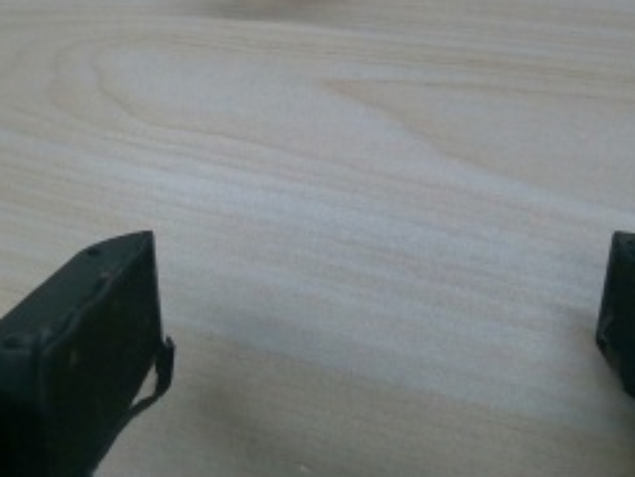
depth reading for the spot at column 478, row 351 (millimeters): 106
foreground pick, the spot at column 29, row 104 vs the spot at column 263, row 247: spot at column 263, row 247
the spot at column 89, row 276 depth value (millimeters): 76
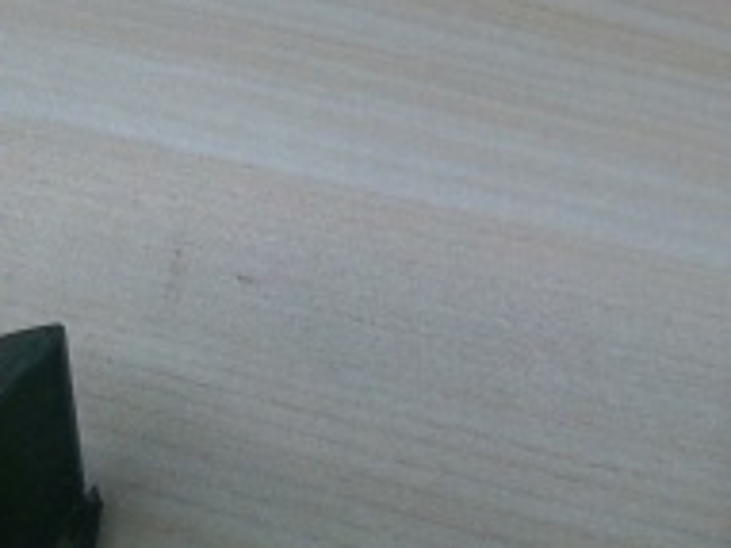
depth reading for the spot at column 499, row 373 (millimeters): 106
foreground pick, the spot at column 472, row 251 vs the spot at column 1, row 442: spot at column 1, row 442
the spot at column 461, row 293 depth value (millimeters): 112
